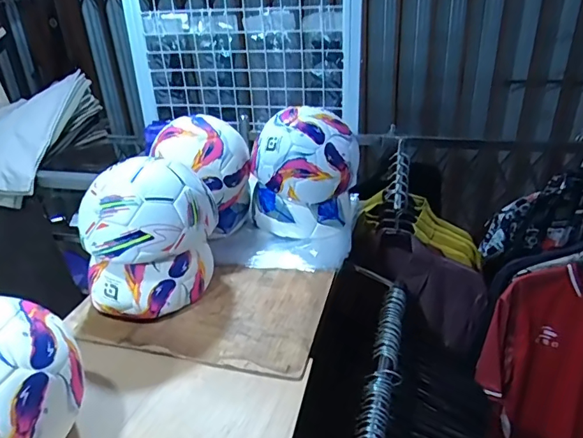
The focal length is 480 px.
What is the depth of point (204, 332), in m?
0.797
